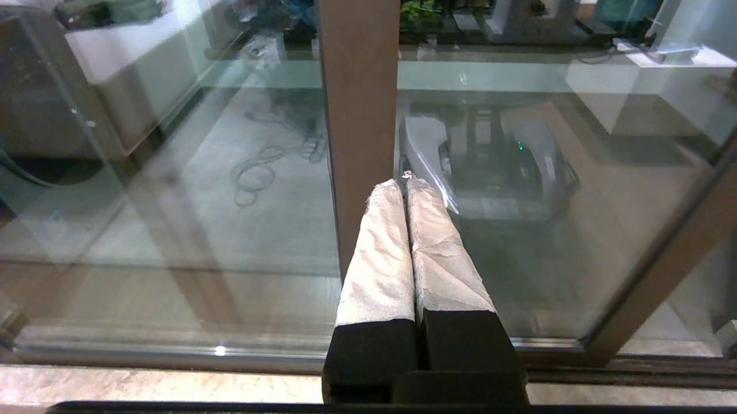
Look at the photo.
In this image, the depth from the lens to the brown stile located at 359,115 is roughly 31 cm.
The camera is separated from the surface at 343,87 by 29 cm.
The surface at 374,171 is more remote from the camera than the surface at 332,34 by 9 cm.
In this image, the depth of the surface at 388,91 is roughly 30 cm.
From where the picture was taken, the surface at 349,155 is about 34 cm away.
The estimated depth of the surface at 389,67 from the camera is 28 cm.
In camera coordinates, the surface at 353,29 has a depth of 26 cm.
